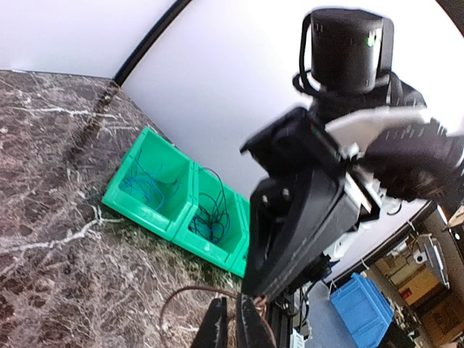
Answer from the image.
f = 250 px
Would a person carrying the blue plastic crate at (366, 313) over to the green bin at (152, 188) have to move it toward the right or the left side of the photo? Answer: left
Is the width of the green bin at (152, 188) greater than 10 inches? (Y/N) Answer: N
To be placed on the blue plastic crate at (366, 313), does the green bin at (152, 188) have to go down or up in the frame? Answer: down
